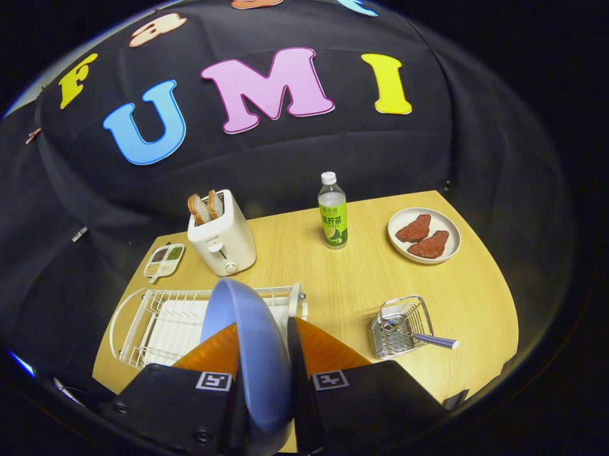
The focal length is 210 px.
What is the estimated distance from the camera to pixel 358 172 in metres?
0.682

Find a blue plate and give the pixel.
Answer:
(249, 335)

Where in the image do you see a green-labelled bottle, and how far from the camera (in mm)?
(332,211), 437 mm

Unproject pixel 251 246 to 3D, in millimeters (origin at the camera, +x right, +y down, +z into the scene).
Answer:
(-130, 51, 497)

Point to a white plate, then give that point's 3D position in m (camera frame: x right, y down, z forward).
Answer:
[423,234], at (0.309, 0.016, 0.474)

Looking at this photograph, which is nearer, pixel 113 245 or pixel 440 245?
pixel 440 245

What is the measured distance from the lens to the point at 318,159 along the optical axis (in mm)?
630

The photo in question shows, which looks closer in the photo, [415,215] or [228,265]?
[228,265]

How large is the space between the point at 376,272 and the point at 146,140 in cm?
80.0

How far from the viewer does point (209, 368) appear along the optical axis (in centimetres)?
6.6

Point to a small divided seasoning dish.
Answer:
(164,260)

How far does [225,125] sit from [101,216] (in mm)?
711

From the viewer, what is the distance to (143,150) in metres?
0.486

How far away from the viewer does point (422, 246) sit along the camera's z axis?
44.6cm

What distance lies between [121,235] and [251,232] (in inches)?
26.31

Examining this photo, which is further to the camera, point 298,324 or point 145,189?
point 145,189

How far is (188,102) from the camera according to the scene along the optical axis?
428mm

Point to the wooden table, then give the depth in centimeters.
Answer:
(344, 278), 44.9 centimeters

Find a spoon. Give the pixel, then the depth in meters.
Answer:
(432, 340), 0.212 meters

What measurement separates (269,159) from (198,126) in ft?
0.835

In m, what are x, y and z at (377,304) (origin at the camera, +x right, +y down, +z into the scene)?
(0.153, 0.175, 0.379)

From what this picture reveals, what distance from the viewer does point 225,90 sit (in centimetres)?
43.2

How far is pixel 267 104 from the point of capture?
489 mm
